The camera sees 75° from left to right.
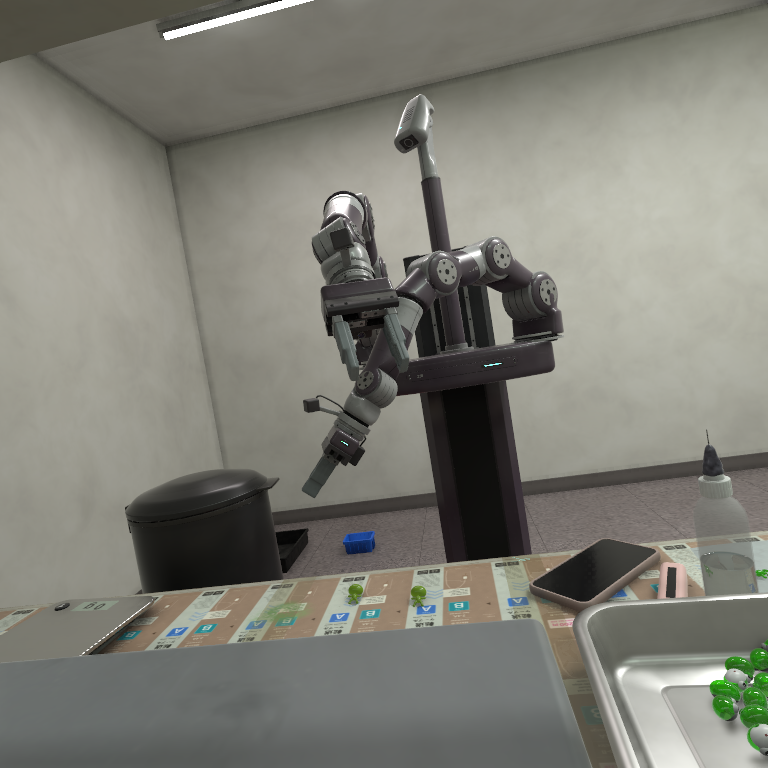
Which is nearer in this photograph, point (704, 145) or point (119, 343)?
point (119, 343)

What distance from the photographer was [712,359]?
2.921 m

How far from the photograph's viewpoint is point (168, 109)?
9.285 ft

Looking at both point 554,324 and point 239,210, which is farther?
point 239,210

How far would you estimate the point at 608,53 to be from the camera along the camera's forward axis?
2.869 meters

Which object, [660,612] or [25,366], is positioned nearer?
[660,612]

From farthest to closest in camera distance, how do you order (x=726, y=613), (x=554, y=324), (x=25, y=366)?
(x=25, y=366) → (x=554, y=324) → (x=726, y=613)

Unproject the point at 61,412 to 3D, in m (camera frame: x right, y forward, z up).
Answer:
(-1.350, 2.070, -0.119)

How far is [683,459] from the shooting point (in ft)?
9.792

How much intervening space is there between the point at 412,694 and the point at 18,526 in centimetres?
221.3

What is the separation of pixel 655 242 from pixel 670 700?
309.2cm

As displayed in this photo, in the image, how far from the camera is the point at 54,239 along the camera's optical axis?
217.8cm

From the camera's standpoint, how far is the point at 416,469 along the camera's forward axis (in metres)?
3.201

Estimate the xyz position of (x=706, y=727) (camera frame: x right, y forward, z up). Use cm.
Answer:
(21.9, 33.6, -23.4)

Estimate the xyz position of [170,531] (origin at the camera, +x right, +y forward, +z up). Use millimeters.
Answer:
(-347, 803, -240)

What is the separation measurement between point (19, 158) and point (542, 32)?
2638mm

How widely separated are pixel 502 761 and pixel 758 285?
11.724 ft

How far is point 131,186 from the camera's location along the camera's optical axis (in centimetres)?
281.3

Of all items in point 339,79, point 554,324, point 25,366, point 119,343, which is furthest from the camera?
point 339,79

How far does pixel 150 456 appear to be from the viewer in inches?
102.73

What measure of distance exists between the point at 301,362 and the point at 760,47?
3207 mm

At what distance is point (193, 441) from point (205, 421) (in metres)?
0.211

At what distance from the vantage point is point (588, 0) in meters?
2.474
